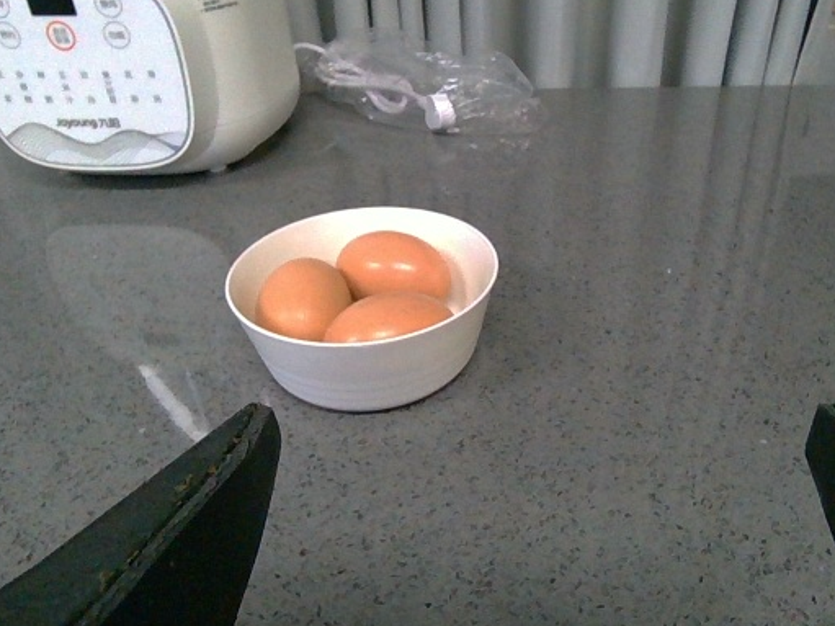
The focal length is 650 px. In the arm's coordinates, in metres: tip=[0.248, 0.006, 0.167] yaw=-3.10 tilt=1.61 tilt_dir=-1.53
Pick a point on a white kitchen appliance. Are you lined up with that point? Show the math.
White kitchen appliance: at (123, 18)
Spot straight below the gripper: below the picture
Offset right in the picture ≈ -0.234 m
Offset up in the picture ≈ 0.359 m
Picture right, in the arm's axes = (cos(yaw), sin(yaw)) = (cos(-3.10), sin(-3.10)) = (-0.999, -0.042)
Picture up, in the arm's axes = (-sin(yaw), cos(yaw)) = (0.042, -0.999)
Move = offset right × picture right + offset up × picture up = -0.234 × (-0.999, -0.042) + 0.359 × (0.042, -0.999) = (0.249, -0.349) m
New position = tip + move = (0.248, 0.006) + (0.249, -0.349) = (0.497, -0.343) m
Length of the move = √(0.249² + (-0.349)²) = 0.429 m
Lined up (within 0.02 m)? 0.429 ≥ 0.02, so no
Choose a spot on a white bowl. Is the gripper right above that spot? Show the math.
White bowl: at (366, 375)
Spot straight below the gripper: below the picture
Offset right in the picture ≈ -0.054 m
Offset up in the picture ≈ 0.127 m
Picture right, in the arm's axes = (cos(yaw), sin(yaw)) = (cos(-3.10), sin(-3.10)) = (-0.999, -0.042)
Picture up, in the arm's axes = (-sin(yaw), cos(yaw)) = (0.042, -0.999)
Move = offset right × picture right + offset up × picture up = -0.054 × (-0.999, -0.042) + 0.127 × (0.042, -0.999) = (0.059, -0.125) m
New position = tip + move = (0.248, 0.006) + (0.059, -0.125) = (0.307, -0.119) m
Length of the move = √(0.059² + (-0.125)²) = 0.138 m
Lined up (within 0.02 m)? 0.138 ≥ 0.02, so no
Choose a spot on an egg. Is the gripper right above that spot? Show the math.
Egg: at (384, 316)
Spot straight below the gripper: below the picture
Offset right in the picture ≈ -0.048 m
Offset up in the picture ≈ 0.144 m
Picture right, in the arm's axes = (cos(yaw), sin(yaw)) = (cos(-3.10), sin(-3.10)) = (-0.999, -0.042)
Picture up, in the arm's axes = (-sin(yaw), cos(yaw)) = (0.042, -0.999)
Move = offset right × picture right + offset up × picture up = -0.048 × (-0.999, -0.042) + 0.144 × (0.042, -0.999) = (0.054, -0.142) m
New position = tip + move = (0.248, 0.006) + (0.054, -0.142) = (0.302, -0.136) m
Length of the move = √(0.054² + (-0.142)²) = 0.152 m
Lined up (within 0.02 m)? 0.152 ≥ 0.02, so no
